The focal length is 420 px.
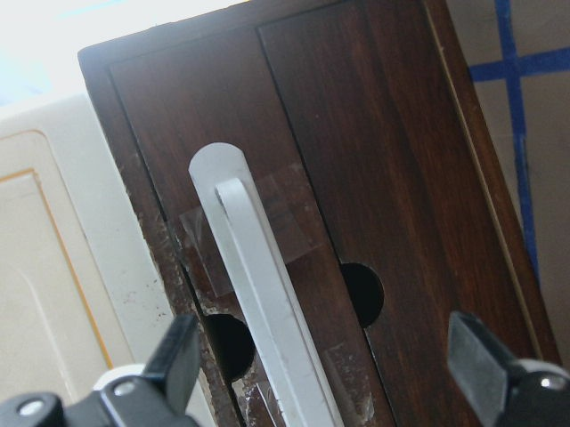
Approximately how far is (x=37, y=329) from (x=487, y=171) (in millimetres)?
265

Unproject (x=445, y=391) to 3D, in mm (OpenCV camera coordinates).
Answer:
(91, 107, 247)

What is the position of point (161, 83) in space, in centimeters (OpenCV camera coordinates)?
(-6.7, -6.7, 21.5)

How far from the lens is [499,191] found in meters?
0.253

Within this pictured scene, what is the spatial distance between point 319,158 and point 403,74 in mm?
71

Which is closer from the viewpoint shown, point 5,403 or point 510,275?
point 5,403

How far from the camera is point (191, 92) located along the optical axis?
0.218 metres

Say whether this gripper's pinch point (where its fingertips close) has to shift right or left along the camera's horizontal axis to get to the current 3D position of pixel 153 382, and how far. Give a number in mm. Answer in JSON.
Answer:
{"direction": "left", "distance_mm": 46}

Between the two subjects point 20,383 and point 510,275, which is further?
point 510,275

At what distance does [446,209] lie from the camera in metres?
0.247

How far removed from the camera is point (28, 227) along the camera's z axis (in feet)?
0.690

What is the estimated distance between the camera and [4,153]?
0.683 feet

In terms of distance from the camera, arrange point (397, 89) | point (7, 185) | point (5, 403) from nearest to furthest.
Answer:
point (5, 403)
point (7, 185)
point (397, 89)

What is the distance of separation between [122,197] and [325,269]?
4.53 inches

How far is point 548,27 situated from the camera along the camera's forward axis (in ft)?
0.624

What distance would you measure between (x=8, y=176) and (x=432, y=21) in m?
0.246

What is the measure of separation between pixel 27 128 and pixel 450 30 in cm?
23.9

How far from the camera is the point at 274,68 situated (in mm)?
227

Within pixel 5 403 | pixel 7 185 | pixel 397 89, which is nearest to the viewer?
pixel 5 403

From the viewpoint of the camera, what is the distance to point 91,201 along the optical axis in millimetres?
214

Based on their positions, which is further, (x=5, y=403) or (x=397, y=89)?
(x=397, y=89)

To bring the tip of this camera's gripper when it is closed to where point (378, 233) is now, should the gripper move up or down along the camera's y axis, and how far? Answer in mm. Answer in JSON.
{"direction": "up", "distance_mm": 26}

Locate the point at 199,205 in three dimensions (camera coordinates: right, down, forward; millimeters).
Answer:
(-49, -3, 219)

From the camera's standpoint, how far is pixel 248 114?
224 millimetres

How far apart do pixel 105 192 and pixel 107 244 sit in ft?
0.088

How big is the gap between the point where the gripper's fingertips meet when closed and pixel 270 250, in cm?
4.7

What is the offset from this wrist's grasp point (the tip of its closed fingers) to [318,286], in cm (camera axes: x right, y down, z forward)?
(0.3, 0.3, 7.3)
